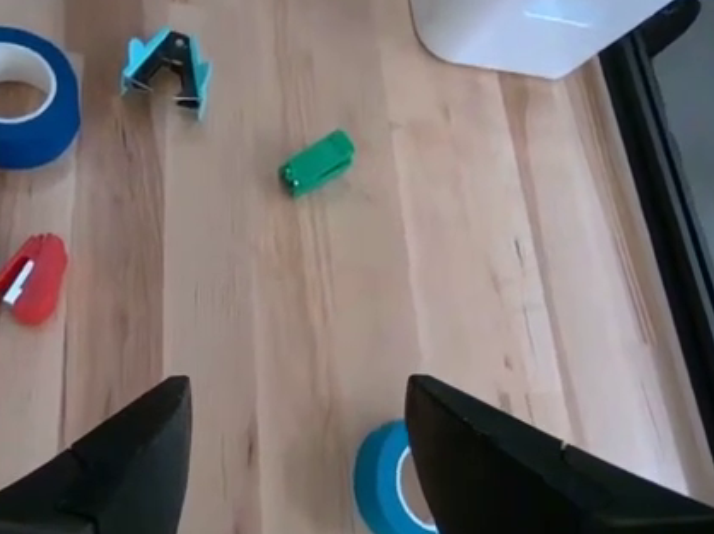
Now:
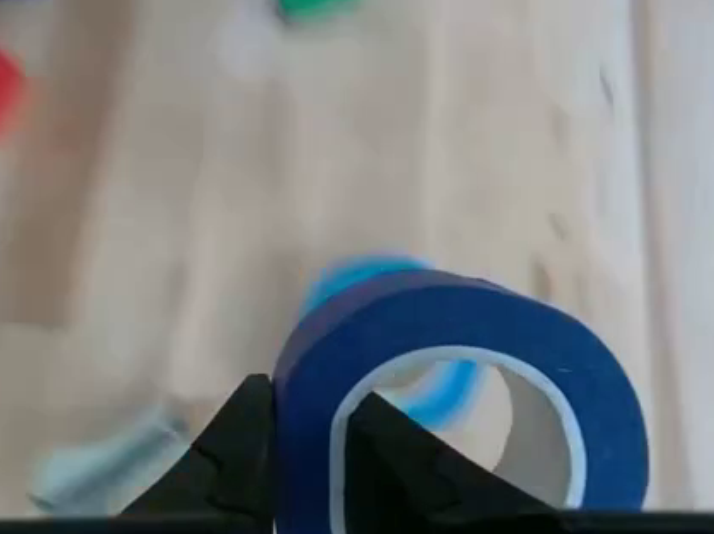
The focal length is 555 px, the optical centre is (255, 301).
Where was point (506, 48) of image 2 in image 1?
[451, 213]
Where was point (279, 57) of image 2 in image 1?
[289, 226]
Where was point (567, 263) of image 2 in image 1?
[517, 386]
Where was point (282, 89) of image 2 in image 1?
[297, 256]
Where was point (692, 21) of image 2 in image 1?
[559, 189]
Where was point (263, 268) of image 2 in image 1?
[314, 422]
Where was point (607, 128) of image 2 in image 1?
[524, 276]
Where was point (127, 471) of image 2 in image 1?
out of view
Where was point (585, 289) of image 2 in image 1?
[530, 404]
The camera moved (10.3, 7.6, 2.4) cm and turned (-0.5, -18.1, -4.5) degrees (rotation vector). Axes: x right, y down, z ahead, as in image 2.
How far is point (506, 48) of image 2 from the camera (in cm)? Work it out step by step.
In image 1: (451, 213)
Lens distortion: small
With the camera's turn undone = (451, 213) rotated by (0.5, 18.1, 4.5) degrees = (690, 217)
Disparity in x = 690 - 506 = 184 px
Pixels from centre = 690 - 255 = 435 px
Depth = (focal length * move right - pixels from centre * move ahead) / disparity = (555 * 10.3 - 435 * 2.4) / 184 = (5716.5 - 1044) / 184 = 4672.5 / 184 = 25.4 cm
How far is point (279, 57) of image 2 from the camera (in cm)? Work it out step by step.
In image 1: (289, 226)
Lens distortion: small
With the camera's turn undone = (289, 226) rotated by (0.5, 18.1, 4.5) degrees = (481, 226)
Disparity in x = 481 - 279 = 202 px
Pixels from centre = 481 - 255 = 226 px
Depth = (focal length * move right - pixels from centre * move ahead) / disparity = (555 * 10.3 - 226 * 2.4) / 202 = (5716.5 - 542.4) / 202 = 5174.1 / 202 = 25.6 cm
